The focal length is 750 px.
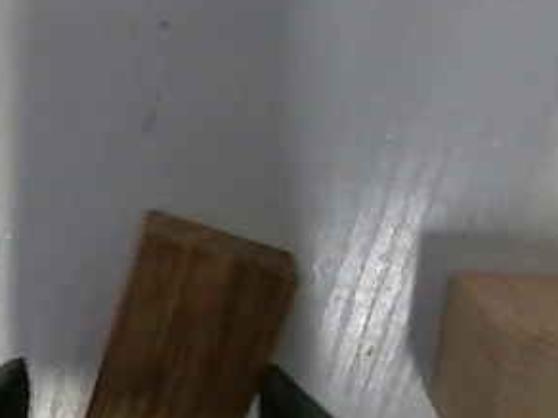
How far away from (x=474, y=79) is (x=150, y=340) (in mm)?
75

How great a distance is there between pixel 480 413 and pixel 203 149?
0.07 meters

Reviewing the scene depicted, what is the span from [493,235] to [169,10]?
0.07m

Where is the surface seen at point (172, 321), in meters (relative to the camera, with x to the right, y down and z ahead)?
(-0.019, 0.020, 0.134)

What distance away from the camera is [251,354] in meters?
0.14

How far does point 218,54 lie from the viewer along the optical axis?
5.40 inches

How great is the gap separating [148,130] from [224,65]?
1.8cm

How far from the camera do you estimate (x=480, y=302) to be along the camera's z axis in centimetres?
13.8

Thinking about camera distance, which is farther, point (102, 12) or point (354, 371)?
point (354, 371)

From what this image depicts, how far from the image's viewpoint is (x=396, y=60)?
0.14 metres

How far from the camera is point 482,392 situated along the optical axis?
0.432ft

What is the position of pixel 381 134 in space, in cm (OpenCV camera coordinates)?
(1.8, -1.3, 14.3)

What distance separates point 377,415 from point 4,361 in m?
0.08

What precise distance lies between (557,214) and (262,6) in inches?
2.66

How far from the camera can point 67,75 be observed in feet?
0.45

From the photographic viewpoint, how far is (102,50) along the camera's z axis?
5.33 inches

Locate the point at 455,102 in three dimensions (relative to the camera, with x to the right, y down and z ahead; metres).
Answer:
(0.031, -0.019, 0.143)

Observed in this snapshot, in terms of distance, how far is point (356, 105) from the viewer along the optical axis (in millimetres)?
142

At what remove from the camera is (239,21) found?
13.6cm
